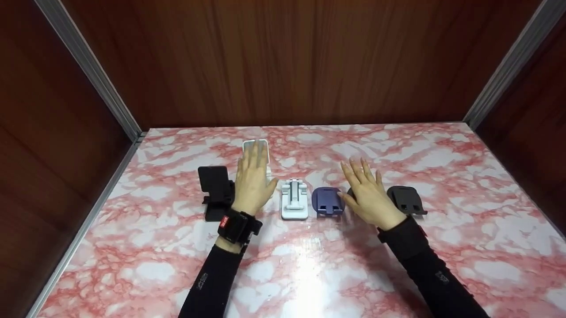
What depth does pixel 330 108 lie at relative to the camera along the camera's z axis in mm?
788

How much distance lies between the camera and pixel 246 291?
471 mm

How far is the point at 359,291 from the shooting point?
46.1 centimetres

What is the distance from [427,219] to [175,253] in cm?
59.8

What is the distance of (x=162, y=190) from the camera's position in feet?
2.13

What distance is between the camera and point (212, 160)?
0.72 meters

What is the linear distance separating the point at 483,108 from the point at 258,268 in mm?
861

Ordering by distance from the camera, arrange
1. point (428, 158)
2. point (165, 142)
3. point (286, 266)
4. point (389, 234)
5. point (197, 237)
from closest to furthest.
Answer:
point (389, 234), point (286, 266), point (197, 237), point (428, 158), point (165, 142)

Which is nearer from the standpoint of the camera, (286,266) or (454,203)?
(286,266)

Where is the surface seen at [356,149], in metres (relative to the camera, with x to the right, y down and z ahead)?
(0.244, -0.034, 0.725)

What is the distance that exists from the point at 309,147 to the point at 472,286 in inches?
19.44

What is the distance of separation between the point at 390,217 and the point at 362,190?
7.3 centimetres

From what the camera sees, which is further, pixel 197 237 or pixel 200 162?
pixel 200 162

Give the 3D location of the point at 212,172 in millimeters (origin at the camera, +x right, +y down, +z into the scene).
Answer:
(-154, 27, 546)

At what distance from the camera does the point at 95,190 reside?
0.71 metres

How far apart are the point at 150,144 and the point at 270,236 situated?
1.727ft

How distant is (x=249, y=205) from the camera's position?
1.421ft

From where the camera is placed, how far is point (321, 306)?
44.8 centimetres

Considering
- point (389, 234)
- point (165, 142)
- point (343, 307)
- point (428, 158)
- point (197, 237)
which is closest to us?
point (389, 234)

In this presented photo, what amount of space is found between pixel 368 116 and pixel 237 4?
528 mm

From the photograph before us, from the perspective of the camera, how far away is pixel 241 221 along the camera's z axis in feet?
1.35

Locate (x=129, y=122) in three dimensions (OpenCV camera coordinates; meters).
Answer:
(-0.517, -0.134, 0.805)

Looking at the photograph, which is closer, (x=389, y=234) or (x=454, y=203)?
(x=389, y=234)
